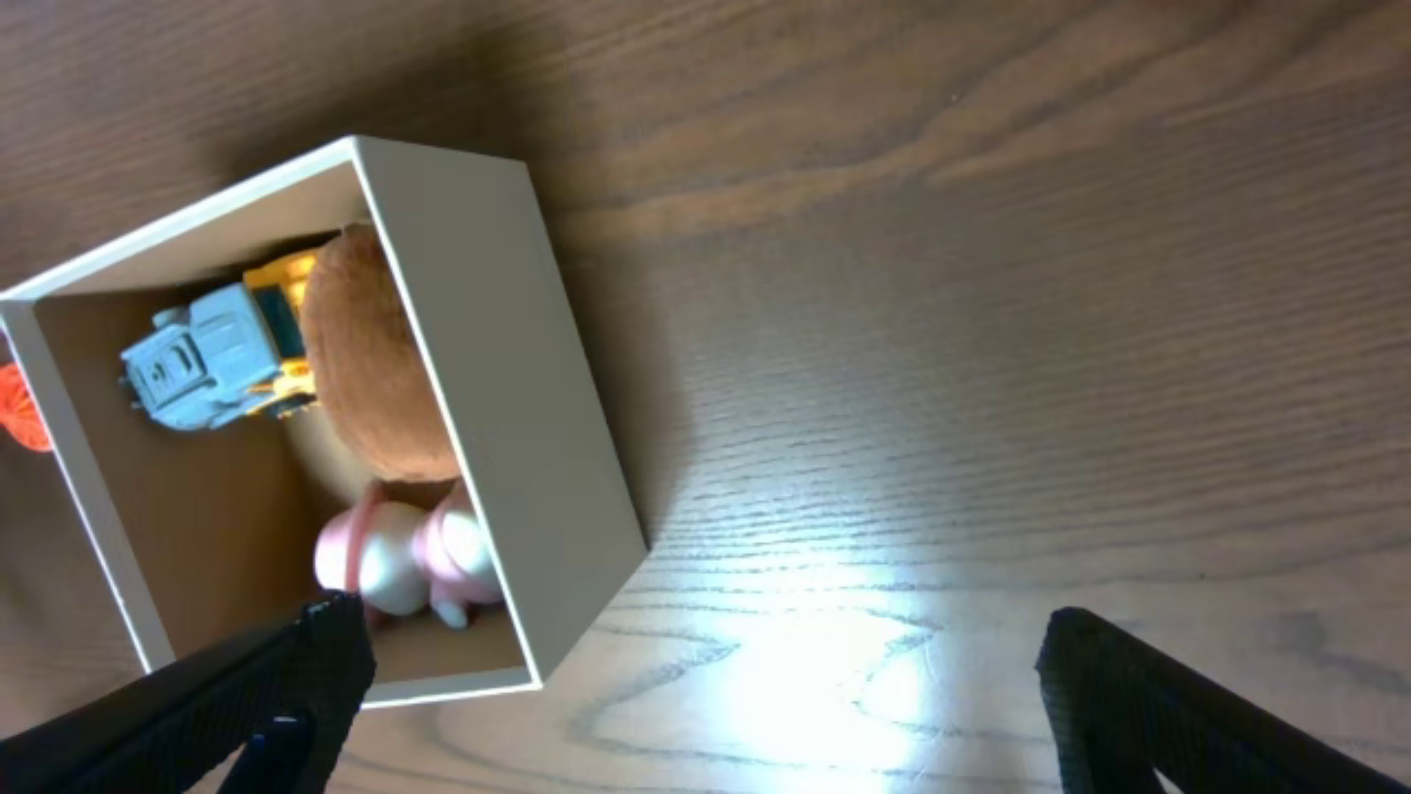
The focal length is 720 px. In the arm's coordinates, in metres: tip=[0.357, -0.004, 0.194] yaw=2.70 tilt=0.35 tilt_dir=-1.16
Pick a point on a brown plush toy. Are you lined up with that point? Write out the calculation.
Brown plush toy: at (364, 356)
Going straight down, the gripper lands at: (839, 382)
Gap right in the image: about -0.157 m
Gap up in the image: about 0.016 m
Image right, in the arm's axes = (cos(yaw), sin(yaw)) = (cos(2.70), sin(2.70)) = (-0.904, 0.427)
Image up, in the arm's axes = (-sin(yaw), cos(yaw)) = (-0.427, -0.904)
Move = gap right * image right + gap up * image up = -0.157 * (-0.904, 0.427) + 0.016 * (-0.427, -0.904) = (0.135, -0.082) m
Target = tip + move = (0.357, -0.004) + (0.135, -0.082) = (0.492, -0.086) m
Length of the move = sqrt(0.135^2 + (-0.082)^2) = 0.158 m
Lined up (within 0.02 m)? 0.158 >= 0.02, so no
